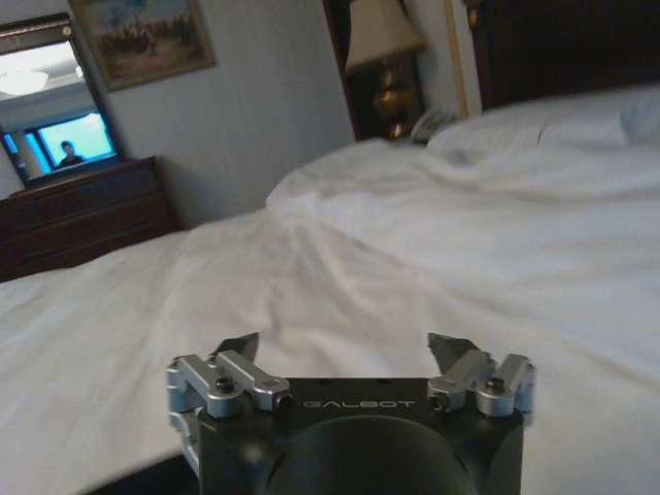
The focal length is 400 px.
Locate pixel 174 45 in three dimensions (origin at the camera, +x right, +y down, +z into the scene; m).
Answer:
(-1.076, -1.468, 2.869)

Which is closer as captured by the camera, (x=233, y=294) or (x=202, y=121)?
(x=233, y=294)

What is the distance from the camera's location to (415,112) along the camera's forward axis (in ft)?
7.163

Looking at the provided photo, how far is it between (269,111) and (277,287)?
2825 mm

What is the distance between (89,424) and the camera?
428mm

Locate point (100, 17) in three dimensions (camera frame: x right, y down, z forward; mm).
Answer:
(-1513, -1576, 2695)

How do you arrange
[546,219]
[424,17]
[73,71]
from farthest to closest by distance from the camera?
[73,71], [424,17], [546,219]

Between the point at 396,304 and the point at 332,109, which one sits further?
the point at 332,109

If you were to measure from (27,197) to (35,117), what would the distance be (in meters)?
0.673

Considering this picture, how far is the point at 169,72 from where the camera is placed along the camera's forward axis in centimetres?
290.0

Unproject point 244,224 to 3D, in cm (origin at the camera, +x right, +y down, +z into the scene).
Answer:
(-24.1, -7.9, 121.9)

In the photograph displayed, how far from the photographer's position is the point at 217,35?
115.74 inches

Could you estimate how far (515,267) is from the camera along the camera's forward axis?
0.412 meters

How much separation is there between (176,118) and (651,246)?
10.317 ft

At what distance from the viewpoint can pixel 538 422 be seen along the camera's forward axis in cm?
29.7

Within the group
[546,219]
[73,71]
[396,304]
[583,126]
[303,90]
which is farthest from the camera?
[303,90]

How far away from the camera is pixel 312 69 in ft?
10.526

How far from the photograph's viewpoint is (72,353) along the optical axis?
0.604m

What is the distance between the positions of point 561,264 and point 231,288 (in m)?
0.474

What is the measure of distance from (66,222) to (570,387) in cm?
284.8

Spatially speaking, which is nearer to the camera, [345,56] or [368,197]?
[368,197]

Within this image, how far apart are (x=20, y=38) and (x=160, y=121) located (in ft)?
3.039

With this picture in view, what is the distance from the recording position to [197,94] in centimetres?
299.1
